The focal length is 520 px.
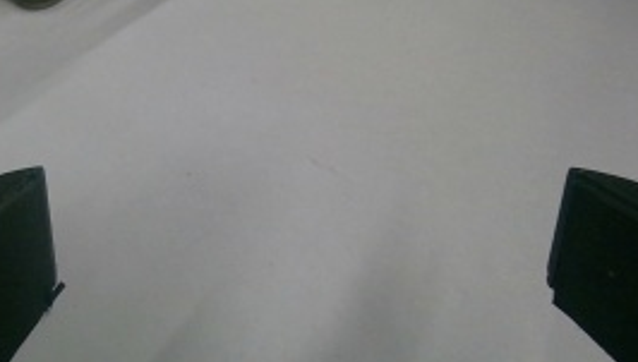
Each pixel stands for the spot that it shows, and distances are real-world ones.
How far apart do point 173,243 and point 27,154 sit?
0.056 meters

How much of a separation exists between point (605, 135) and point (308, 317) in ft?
0.489

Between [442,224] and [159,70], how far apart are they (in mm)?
113

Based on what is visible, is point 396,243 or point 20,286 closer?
point 20,286

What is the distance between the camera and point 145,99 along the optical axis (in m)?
0.175

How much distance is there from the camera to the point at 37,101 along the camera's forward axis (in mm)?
163

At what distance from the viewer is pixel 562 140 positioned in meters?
0.211

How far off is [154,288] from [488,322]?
0.092m

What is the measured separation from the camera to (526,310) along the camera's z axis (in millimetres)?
159

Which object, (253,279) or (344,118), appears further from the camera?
(344,118)

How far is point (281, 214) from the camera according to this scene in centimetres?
15.9

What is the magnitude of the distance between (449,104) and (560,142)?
43 millimetres

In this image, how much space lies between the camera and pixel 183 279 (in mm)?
138

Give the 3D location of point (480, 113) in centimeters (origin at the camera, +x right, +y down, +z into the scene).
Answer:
(6.2, -2.7, 21.0)

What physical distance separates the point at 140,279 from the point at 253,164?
0.053m

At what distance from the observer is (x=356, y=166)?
17.8cm

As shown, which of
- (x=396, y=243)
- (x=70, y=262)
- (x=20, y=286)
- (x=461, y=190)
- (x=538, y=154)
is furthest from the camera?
(x=538, y=154)

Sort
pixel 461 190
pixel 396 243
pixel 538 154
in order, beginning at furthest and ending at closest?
pixel 538 154
pixel 461 190
pixel 396 243

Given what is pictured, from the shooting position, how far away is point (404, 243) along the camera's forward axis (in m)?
0.163

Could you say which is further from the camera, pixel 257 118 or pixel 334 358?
pixel 257 118

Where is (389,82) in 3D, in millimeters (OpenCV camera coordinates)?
(27, -39, 210)

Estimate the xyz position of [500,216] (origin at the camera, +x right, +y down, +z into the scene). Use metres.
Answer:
(0.058, 0.011, 0.179)

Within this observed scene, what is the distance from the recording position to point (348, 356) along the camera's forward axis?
13.7cm
